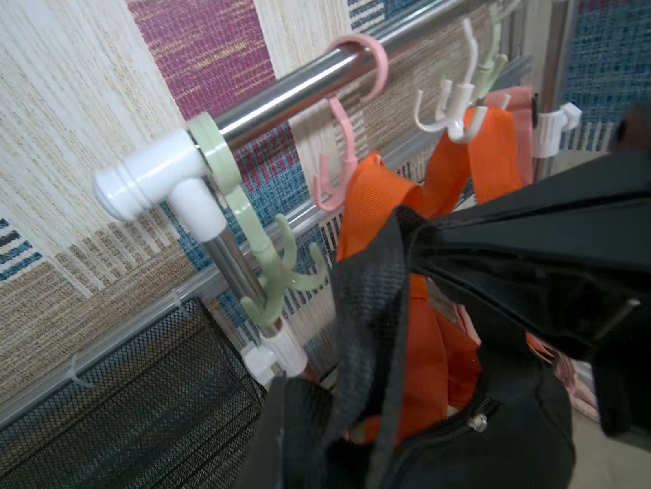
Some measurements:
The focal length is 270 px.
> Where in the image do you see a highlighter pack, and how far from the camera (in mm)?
I can't answer that: there isn't a highlighter pack in the photo.
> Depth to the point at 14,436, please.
255 millimetres
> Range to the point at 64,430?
285 millimetres
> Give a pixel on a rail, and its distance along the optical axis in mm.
293,97, 156 millimetres
